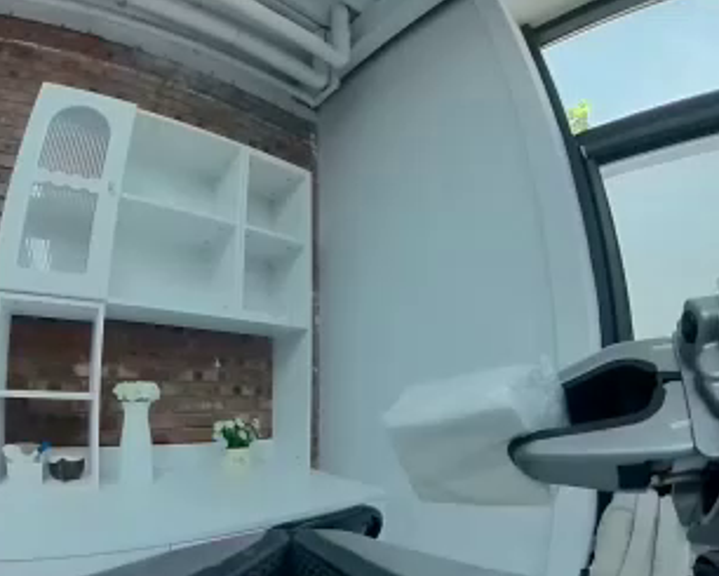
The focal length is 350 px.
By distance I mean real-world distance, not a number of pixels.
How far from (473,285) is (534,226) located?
0.266 metres

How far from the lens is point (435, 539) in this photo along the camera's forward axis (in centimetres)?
103.8

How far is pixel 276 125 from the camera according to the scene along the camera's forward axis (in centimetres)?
179.6

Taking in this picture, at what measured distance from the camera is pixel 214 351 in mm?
1283

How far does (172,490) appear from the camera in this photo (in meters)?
0.726

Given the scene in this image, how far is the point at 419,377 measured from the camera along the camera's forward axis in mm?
1252

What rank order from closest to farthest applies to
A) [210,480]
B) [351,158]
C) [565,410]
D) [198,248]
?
[565,410] < [210,480] < [198,248] < [351,158]

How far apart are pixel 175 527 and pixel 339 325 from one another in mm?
1124

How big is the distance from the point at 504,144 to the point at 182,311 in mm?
1190

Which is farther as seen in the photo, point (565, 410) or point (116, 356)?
point (116, 356)

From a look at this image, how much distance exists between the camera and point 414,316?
4.342ft

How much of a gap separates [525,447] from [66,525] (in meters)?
0.753

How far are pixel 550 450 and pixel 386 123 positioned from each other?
1.674 m

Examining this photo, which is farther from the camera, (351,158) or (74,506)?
(351,158)

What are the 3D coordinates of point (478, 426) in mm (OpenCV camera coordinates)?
(73, 79, 200)

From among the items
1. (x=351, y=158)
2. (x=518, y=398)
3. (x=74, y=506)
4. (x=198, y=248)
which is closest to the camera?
(x=518, y=398)

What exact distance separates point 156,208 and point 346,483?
1.012 m

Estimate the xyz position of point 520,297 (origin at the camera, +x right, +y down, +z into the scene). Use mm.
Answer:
(495, 18, 1089)

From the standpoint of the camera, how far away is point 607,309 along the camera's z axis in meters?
1.043

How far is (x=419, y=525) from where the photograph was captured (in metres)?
1.092

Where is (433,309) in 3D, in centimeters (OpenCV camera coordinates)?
(26.3, 7.1, 127.9)

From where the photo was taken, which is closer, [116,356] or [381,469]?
[116,356]

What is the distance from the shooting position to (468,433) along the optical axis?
0.203 metres
